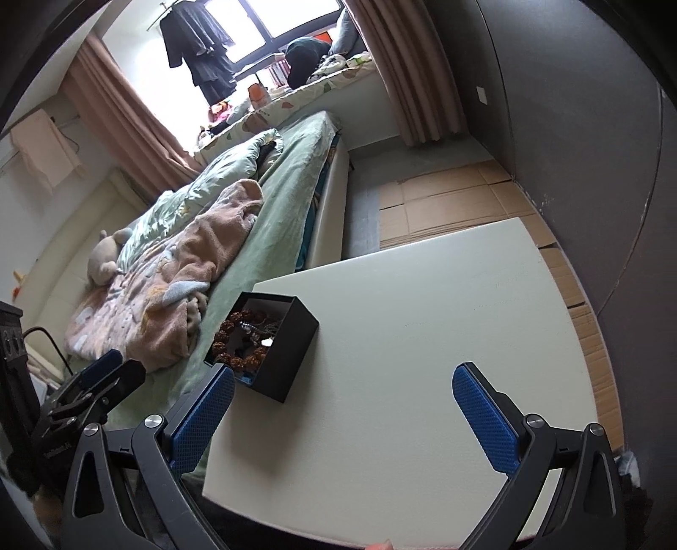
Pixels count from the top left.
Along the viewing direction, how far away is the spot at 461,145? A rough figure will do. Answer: ~51 inches
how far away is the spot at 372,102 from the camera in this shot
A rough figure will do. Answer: ~52 inches
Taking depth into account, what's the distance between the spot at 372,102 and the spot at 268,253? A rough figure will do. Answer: ~55 inches
